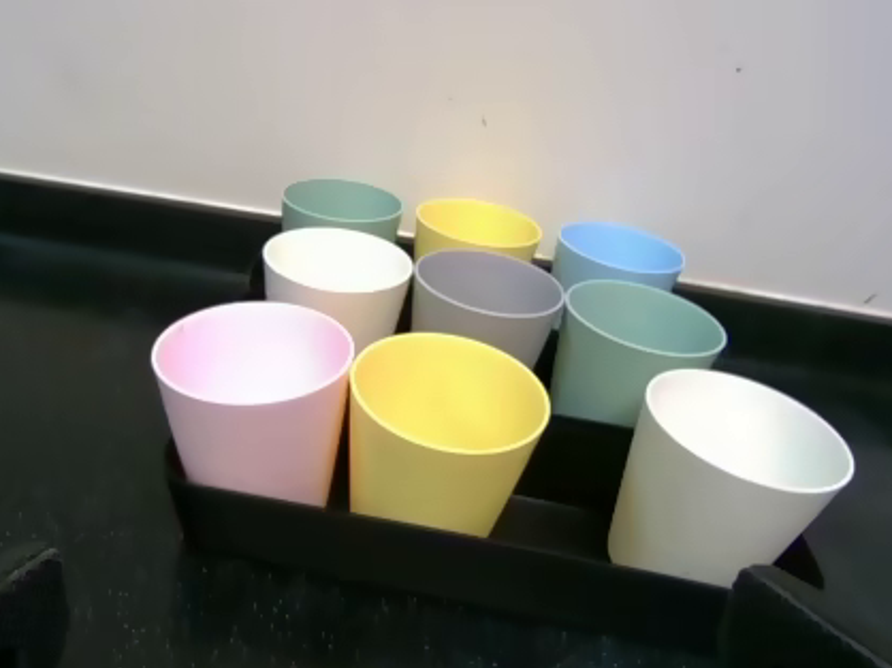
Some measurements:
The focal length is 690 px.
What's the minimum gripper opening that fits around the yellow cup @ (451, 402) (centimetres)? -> 6.6 cm
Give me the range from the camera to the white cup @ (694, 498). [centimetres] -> 24.5 cm
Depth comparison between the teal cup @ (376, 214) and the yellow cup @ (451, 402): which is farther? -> the teal cup
